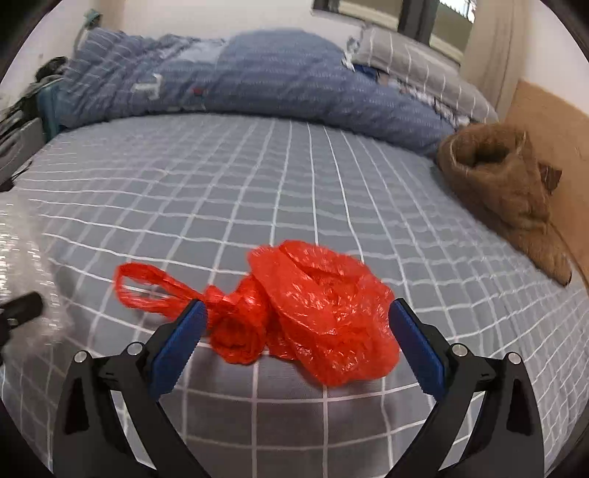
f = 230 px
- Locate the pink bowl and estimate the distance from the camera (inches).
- The camera can't see the pink bowl from here.
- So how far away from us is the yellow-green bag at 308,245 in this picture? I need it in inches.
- There isn't a yellow-green bag in this view.
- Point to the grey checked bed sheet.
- 258,191
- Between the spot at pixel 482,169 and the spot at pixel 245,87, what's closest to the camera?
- The spot at pixel 482,169 is closer.
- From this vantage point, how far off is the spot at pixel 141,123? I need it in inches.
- It's roughly 19.8 inches from the lens.
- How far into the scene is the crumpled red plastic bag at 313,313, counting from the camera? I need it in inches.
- It's 4.9 inches away.
